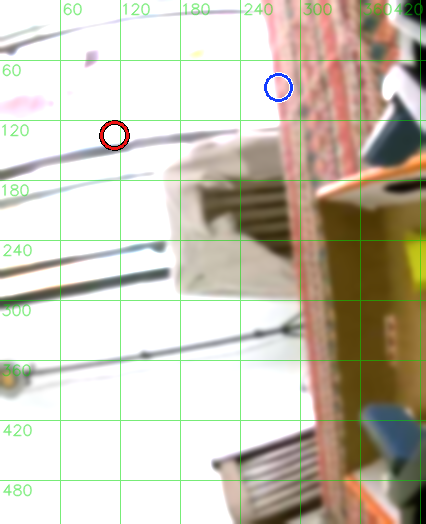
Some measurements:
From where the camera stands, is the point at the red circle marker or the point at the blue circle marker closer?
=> the point at the blue circle marker
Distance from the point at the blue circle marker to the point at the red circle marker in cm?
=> 198.9 cm
